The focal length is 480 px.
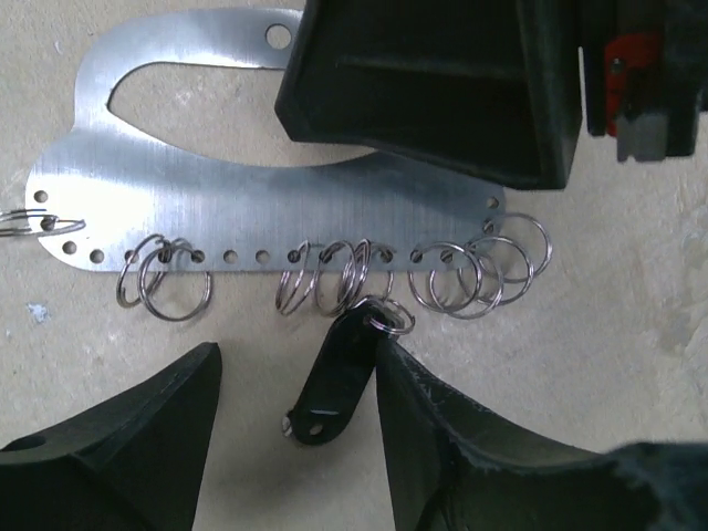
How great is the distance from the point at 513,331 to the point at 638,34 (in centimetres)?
11.0

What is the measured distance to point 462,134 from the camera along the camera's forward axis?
0.103 metres

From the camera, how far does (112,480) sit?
0.221 ft

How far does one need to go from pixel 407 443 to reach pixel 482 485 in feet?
0.148

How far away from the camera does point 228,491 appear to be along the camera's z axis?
15.0 centimetres

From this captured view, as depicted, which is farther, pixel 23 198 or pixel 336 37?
pixel 23 198

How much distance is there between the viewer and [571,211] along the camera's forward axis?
17.0cm

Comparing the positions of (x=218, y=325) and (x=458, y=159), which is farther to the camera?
(x=218, y=325)

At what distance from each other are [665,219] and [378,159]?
0.352 ft

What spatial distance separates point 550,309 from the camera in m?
0.170

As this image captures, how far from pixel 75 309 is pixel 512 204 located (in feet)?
0.478

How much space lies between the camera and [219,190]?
147 mm

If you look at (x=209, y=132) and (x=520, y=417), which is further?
(x=520, y=417)

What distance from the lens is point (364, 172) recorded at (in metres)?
0.156

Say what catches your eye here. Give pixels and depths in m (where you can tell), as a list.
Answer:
- keyring (280,292)
- black-headed key (340,371): 0.152 m
- black block (434,89): 0.102 m

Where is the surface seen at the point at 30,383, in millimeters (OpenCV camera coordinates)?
(-99, 36, 138)

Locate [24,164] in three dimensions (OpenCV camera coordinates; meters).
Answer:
(-0.099, -0.031, 0.136)

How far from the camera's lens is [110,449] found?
0.067 metres
